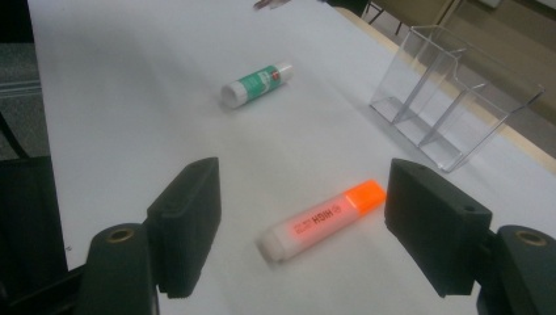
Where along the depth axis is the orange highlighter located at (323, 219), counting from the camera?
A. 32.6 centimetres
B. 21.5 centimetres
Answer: B. 21.5 centimetres
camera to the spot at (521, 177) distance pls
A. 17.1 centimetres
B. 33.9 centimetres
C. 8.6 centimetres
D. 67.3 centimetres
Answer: B. 33.9 centimetres
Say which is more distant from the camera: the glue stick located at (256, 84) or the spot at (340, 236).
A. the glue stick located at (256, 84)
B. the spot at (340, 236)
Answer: A. the glue stick located at (256, 84)
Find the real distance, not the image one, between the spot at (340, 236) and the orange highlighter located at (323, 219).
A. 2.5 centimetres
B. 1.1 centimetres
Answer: A. 2.5 centimetres
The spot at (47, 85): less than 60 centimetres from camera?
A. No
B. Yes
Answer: B. Yes
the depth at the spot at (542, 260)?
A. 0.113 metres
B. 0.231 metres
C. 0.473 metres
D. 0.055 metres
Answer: D. 0.055 metres
